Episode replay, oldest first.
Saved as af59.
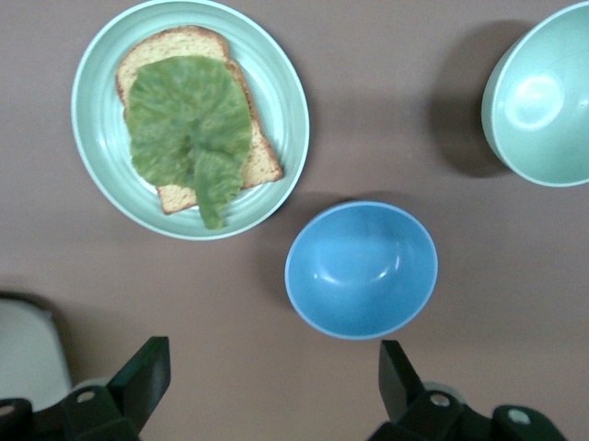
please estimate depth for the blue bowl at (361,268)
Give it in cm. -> About 37 centimeters.
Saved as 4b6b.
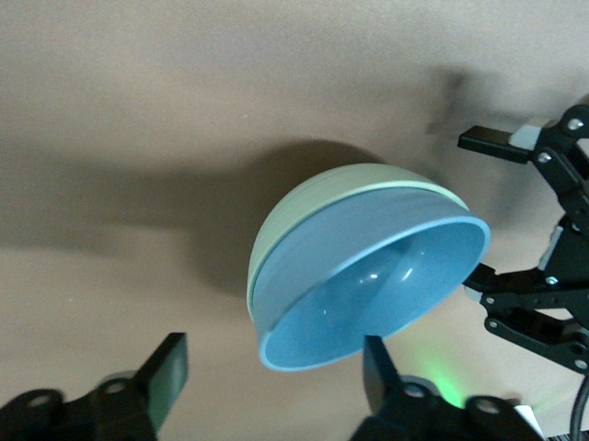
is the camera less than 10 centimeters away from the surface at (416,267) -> No.
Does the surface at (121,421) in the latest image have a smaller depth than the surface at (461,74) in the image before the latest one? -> Yes.
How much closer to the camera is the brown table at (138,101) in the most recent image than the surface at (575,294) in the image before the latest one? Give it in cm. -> 23 centimeters.
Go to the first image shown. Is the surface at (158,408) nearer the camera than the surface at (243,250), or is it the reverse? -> The surface at (243,250).
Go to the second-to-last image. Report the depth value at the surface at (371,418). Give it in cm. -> About 44 centimeters.
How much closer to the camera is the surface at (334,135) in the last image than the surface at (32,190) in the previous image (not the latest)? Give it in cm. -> 14 centimeters.
